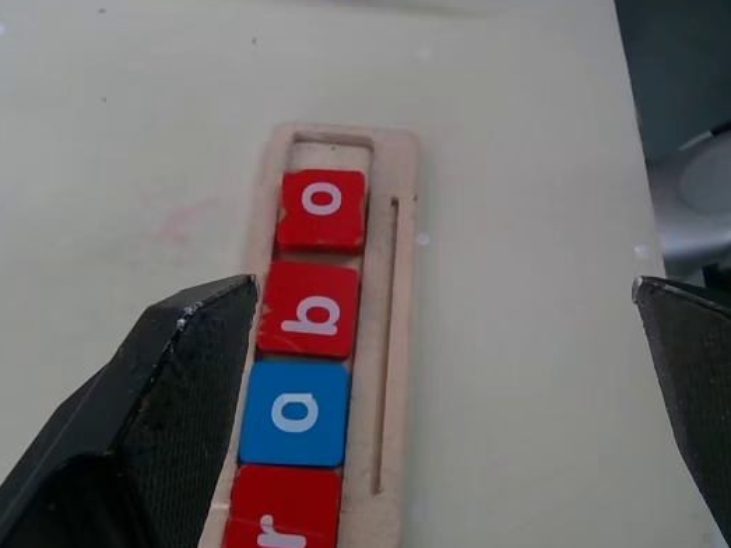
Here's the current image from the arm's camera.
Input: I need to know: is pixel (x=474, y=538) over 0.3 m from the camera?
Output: No.
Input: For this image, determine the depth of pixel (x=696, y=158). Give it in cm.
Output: 36.9 cm.
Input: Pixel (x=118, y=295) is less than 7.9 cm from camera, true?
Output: No.
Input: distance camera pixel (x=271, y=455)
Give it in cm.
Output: 16.7 cm.
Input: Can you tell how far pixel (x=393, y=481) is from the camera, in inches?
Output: 6.6 in.
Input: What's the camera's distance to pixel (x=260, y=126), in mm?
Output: 227 mm.
